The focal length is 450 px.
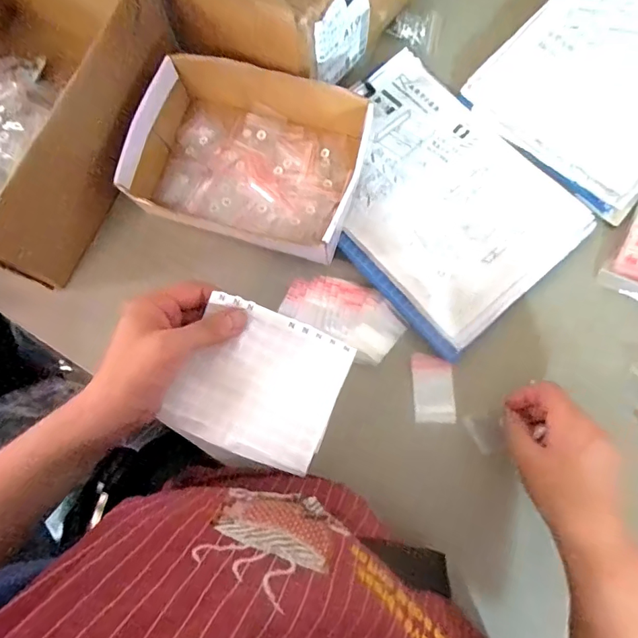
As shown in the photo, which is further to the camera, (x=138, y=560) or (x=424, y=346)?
(x=424, y=346)

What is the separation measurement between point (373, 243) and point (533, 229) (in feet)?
0.567

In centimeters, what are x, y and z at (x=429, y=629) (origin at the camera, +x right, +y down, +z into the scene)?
(6.5, 18.1, 26.4)

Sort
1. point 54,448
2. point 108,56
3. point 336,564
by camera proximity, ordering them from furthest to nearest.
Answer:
point 108,56 > point 54,448 > point 336,564

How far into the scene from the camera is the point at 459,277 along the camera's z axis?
1.544 ft

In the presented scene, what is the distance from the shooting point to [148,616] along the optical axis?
197 millimetres

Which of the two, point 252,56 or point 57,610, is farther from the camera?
point 252,56

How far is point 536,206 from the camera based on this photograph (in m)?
0.492

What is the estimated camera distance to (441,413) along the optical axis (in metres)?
0.455

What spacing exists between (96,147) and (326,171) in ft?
0.778

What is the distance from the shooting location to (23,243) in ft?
1.385

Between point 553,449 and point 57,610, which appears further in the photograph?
point 553,449

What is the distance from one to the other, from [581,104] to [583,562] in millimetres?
470

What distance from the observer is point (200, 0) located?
44.6 cm

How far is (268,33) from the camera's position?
432 mm

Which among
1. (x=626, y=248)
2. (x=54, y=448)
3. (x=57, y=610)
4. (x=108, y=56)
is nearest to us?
(x=57, y=610)

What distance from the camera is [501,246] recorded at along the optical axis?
481 mm

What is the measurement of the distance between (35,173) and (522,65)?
53.2cm

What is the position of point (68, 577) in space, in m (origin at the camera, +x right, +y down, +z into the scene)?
(-0.115, 0.119, 0.208)

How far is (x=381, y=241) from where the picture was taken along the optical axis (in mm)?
482

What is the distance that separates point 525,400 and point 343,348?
185mm

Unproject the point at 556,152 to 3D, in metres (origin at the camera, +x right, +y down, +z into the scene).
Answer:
(0.264, -0.186, 0.504)

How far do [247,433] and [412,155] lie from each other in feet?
1.172
